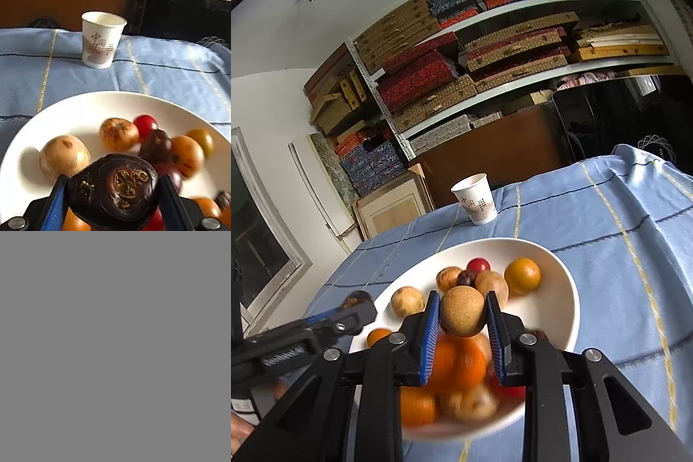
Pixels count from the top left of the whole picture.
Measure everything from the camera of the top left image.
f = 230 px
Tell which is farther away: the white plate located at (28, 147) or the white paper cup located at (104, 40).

white paper cup

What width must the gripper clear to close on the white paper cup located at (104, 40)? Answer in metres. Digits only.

0.062

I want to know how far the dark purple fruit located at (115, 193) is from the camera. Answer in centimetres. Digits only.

10.5

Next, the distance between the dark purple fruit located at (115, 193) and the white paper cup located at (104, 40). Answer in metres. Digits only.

0.294

